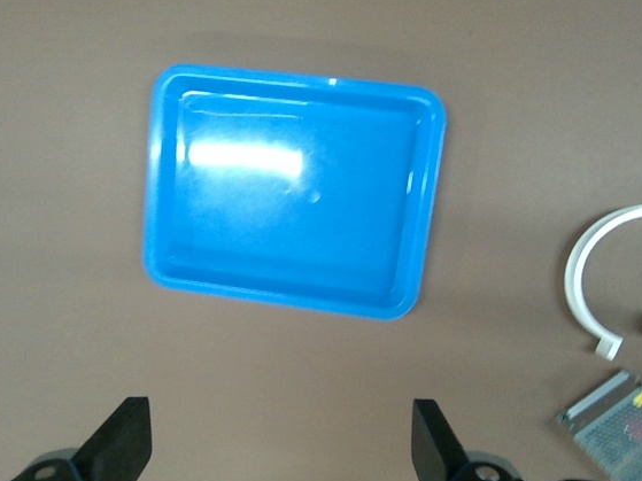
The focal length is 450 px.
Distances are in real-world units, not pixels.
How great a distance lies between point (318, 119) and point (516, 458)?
0.490m

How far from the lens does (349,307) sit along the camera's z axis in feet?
1.731

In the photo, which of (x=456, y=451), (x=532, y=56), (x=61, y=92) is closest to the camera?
(x=456, y=451)

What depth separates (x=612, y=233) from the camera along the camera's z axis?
0.519 meters

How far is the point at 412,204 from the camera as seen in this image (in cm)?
52.1

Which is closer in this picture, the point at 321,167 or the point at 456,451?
the point at 456,451

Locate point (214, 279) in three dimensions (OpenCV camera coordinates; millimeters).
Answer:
(-133, 49, 547)

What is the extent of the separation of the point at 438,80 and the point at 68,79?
445 mm

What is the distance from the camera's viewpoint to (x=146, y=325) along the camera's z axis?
1.882 ft

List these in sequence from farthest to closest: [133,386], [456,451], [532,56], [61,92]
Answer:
[133,386], [61,92], [532,56], [456,451]

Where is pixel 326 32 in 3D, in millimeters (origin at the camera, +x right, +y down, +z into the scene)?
(6, -238, 516)

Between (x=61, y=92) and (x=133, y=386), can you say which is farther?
(x=133, y=386)

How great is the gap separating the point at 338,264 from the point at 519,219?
219mm

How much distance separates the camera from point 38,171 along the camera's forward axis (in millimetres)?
559

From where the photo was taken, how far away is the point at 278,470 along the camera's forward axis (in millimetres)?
586

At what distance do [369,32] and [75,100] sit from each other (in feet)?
1.199

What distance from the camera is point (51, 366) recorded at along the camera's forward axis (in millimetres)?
591

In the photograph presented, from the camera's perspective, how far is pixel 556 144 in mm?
513

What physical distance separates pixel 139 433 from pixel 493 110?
1.634 ft

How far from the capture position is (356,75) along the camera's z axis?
519 millimetres

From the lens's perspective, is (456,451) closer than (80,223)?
Yes

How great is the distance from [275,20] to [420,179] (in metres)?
0.249

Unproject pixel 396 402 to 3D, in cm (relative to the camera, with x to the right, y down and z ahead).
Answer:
(9.6, 20.7, 56.3)
